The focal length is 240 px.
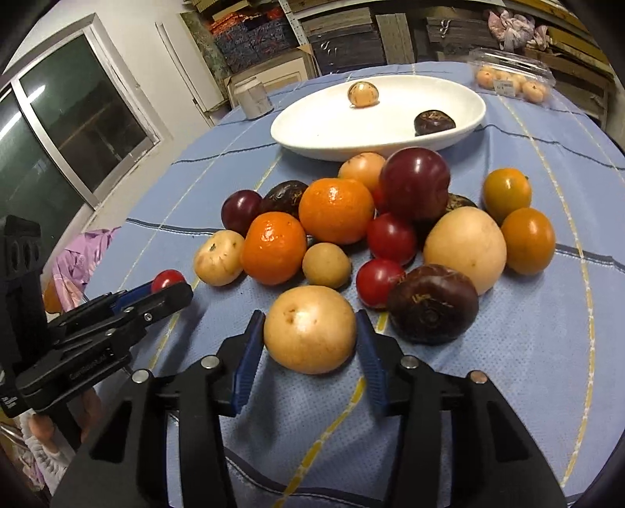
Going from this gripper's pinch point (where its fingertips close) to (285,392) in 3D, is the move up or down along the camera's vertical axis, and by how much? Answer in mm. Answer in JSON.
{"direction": "down", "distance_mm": 38}

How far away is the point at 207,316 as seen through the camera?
16.9 cm

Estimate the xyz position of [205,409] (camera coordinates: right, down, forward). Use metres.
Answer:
(-0.029, 0.043, 0.054)

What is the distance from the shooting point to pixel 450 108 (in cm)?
21.8

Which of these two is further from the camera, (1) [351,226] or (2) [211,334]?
(2) [211,334]

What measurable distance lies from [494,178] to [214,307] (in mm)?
219

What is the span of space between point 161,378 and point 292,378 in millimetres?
73

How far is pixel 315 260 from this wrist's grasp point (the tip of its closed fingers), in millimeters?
36

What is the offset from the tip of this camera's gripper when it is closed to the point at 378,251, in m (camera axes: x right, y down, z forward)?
(0.038, -0.039, 0.002)

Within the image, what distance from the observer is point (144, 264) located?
10.04 inches

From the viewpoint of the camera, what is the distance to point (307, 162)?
24.8 cm

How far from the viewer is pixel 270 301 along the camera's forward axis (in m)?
0.16

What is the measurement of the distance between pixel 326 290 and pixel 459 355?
0.253ft

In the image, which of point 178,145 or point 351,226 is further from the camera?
point 178,145

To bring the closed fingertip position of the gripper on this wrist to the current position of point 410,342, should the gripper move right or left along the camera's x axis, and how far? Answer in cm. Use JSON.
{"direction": "right", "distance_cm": 5.1}

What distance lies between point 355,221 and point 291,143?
0.12 m

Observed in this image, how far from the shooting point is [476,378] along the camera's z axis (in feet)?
0.20

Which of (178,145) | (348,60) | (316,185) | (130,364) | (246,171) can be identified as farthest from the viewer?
(178,145)

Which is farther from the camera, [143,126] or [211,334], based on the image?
[143,126]

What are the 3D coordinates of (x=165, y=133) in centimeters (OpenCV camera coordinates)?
(-85.7, -74.2, 110.9)

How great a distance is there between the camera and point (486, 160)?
0.531ft

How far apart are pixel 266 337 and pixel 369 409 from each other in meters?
0.06

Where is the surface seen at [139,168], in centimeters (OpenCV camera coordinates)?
(-94.5, -49.5, 103.1)

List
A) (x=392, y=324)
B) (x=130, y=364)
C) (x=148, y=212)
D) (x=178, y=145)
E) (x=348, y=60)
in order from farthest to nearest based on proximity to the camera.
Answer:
(x=178, y=145), (x=348, y=60), (x=148, y=212), (x=130, y=364), (x=392, y=324)

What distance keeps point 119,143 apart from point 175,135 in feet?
1.26

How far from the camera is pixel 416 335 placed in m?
0.09

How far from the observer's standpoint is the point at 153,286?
15.3 cm
